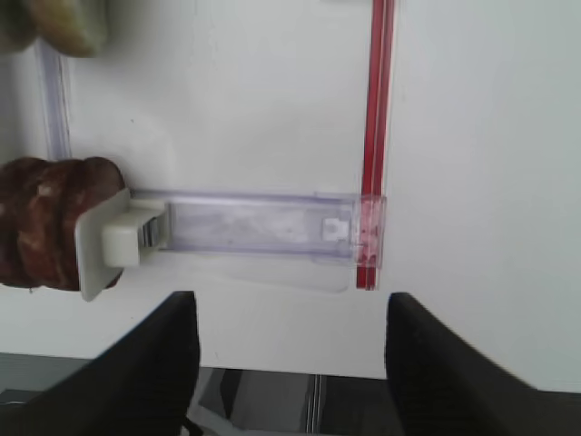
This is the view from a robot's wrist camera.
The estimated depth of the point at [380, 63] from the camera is 0.213 m.
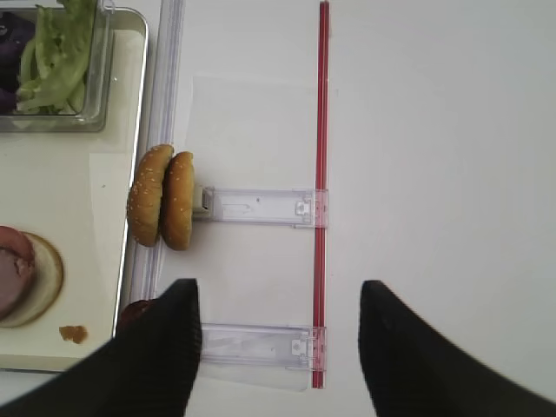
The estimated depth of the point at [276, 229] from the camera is 0.420 m.
